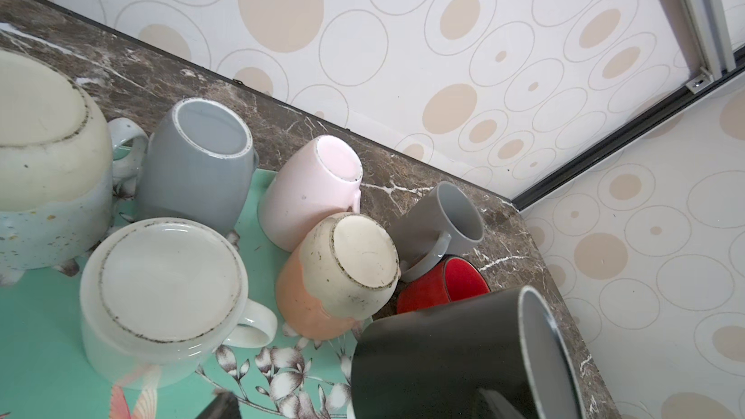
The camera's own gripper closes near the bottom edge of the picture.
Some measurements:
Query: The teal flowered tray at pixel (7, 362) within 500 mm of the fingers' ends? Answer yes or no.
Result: yes
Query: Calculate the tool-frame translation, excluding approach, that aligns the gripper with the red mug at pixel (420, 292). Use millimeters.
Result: The alignment correction needed for the red mug at pixel (420, 292) in the tool frame is 75 mm right and 122 mm down.
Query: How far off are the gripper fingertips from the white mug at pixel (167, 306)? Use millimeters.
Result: Around 124 mm to the white mug at pixel (167, 306).
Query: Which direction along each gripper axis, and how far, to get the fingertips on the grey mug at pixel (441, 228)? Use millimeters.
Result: Using the gripper's own axes, the move from the fingertips to the grey mug at pixel (441, 228) is 96 mm right, 55 mm down and 243 mm forward.
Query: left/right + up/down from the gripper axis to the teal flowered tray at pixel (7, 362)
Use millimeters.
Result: The alignment correction needed for the teal flowered tray at pixel (7, 362) in the gripper's own frame is 202 mm left and 51 mm down.
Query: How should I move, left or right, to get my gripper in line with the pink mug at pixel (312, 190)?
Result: I'm going with left.
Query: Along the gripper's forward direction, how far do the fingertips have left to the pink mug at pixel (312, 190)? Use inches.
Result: Close to 7.9 in.
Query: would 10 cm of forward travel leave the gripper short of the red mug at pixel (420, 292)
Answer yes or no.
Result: yes
